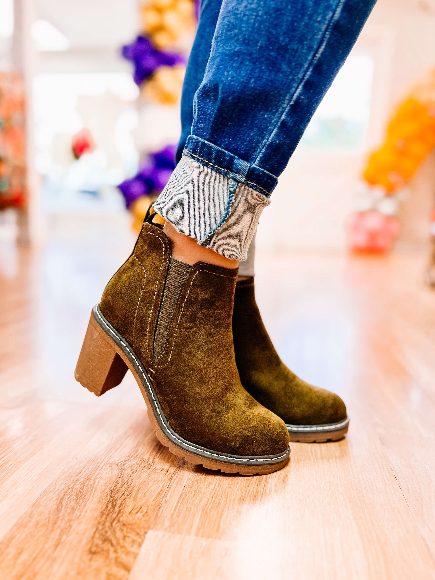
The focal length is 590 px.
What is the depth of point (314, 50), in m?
0.496
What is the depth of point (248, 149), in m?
0.516
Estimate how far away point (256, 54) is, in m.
0.499
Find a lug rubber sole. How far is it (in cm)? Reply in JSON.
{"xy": [112, 370], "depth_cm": 61.6}
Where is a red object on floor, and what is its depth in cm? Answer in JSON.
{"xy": [372, 231], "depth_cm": 332.1}
